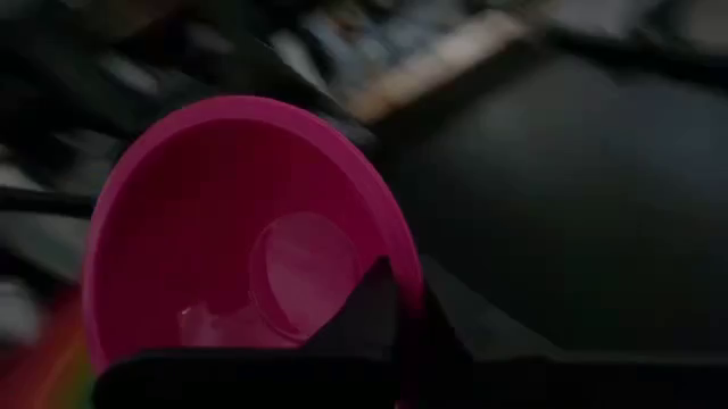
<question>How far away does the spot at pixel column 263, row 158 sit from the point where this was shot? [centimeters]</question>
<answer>The camera is 12.9 cm from the spot at pixel column 263, row 158.</answer>
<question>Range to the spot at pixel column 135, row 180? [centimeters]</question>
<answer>Maybe 12.6 cm.</answer>
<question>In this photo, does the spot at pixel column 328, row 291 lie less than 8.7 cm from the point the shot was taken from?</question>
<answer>No.</answer>
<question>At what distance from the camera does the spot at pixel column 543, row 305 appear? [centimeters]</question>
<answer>Roughly 25.2 cm.</answer>
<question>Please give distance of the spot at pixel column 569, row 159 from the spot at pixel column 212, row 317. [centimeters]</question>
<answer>About 32.5 cm, straight-line.</answer>
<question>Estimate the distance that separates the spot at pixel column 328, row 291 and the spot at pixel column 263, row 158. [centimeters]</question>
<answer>Estimated: 5.5 cm.</answer>
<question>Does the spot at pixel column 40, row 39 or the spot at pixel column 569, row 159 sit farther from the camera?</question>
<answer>The spot at pixel column 569, row 159 is further away.</answer>
